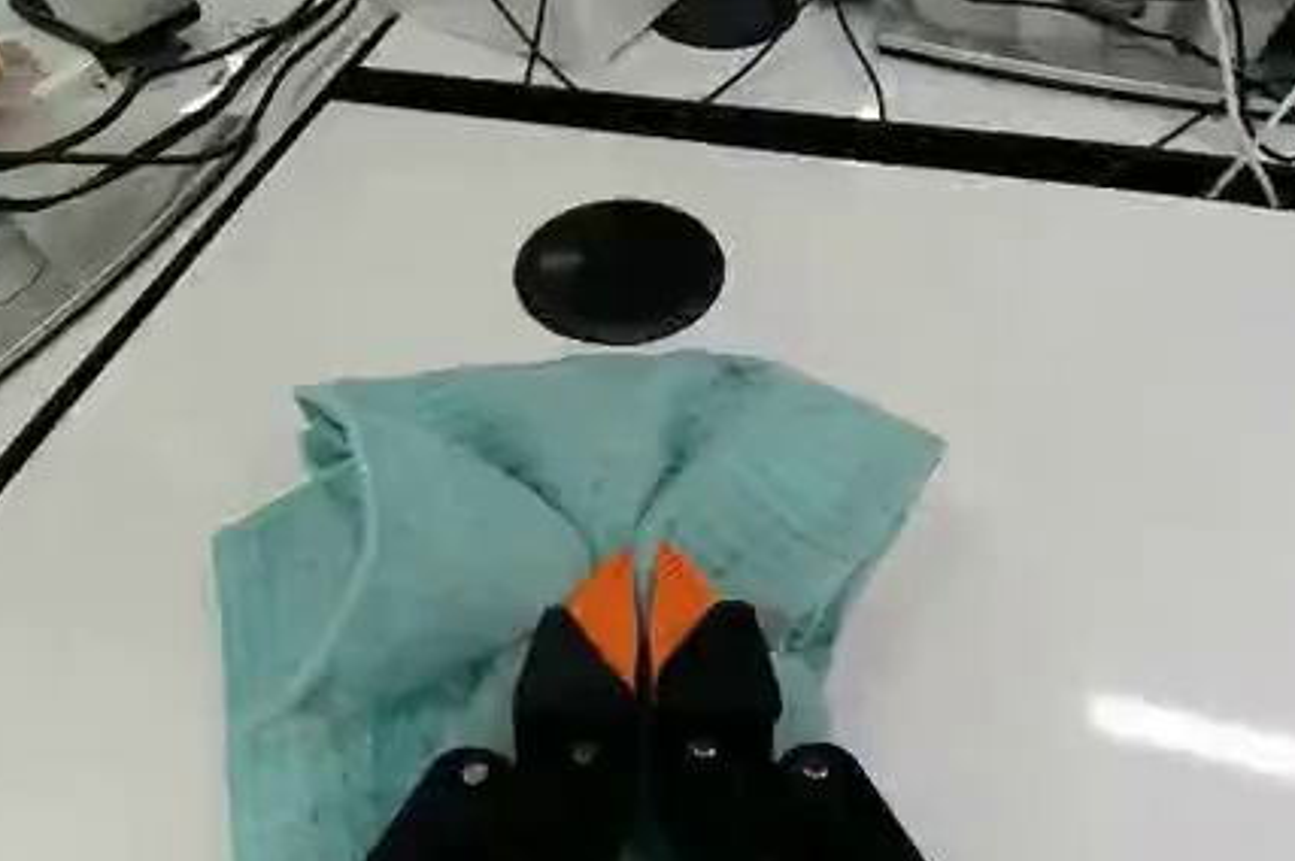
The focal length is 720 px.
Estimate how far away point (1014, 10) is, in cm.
37.7
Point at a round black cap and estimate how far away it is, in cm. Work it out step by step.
Location: (620, 271)
Edges: (514, 272), (723, 272)
Apparent size = 723 − 514 = 209 px
Physical size ≈ 8.6 cm
Depth = focal length × physical size / apparent size = 720 × 8.6 / 209 = 29.6 cm
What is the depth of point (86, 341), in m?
0.356
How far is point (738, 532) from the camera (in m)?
0.200
